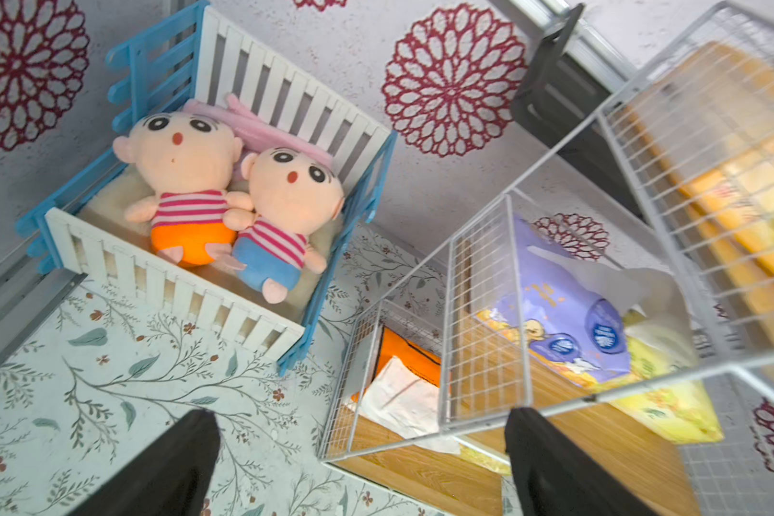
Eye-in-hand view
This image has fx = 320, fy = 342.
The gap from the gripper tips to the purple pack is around 236mm.
